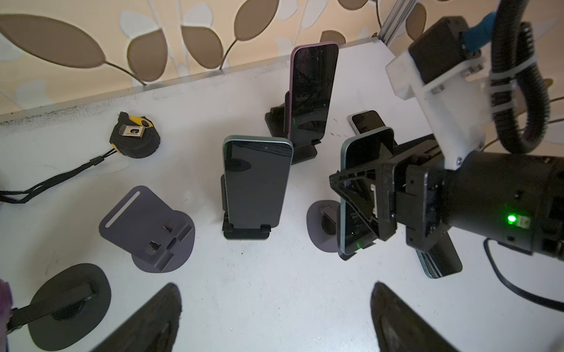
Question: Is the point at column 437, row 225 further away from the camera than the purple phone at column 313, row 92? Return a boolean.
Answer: False

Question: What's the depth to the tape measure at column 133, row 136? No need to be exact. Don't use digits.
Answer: Thirty-two centimetres

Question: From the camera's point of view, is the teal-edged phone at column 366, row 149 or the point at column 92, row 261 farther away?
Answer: The point at column 92, row 261

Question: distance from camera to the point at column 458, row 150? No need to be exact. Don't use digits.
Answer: Fourteen centimetres

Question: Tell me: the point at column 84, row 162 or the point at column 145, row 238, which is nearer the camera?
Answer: The point at column 145, row 238

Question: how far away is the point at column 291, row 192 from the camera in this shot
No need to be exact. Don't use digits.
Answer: Thirty-six centimetres

